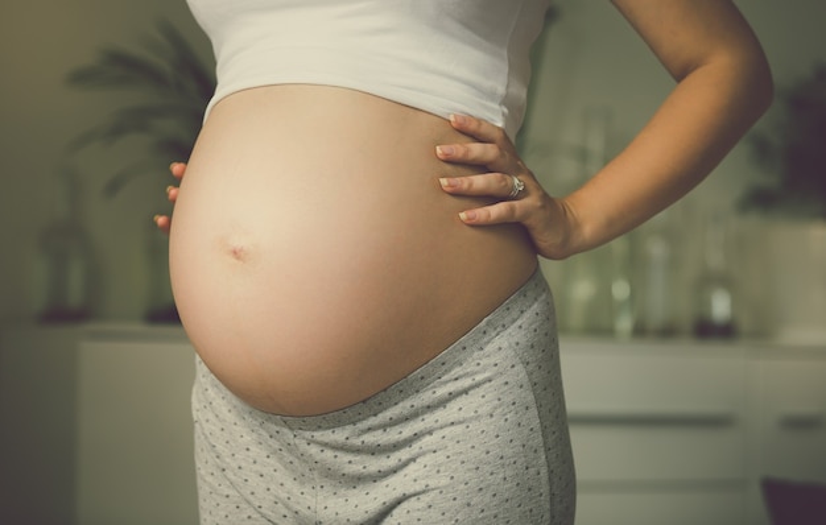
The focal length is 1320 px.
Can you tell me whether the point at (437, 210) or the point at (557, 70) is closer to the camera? point at (437, 210)
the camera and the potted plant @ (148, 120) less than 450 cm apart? Yep
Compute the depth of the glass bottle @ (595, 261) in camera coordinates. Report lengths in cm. 206
